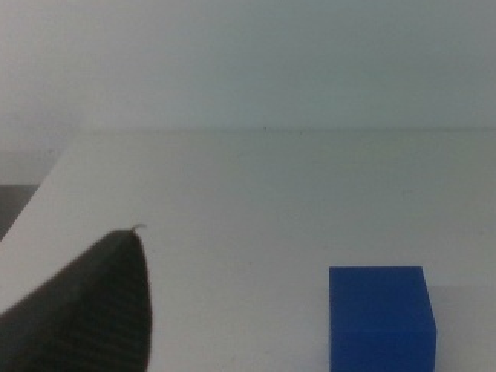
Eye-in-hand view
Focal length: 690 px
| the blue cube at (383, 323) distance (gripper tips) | 23 centimeters |
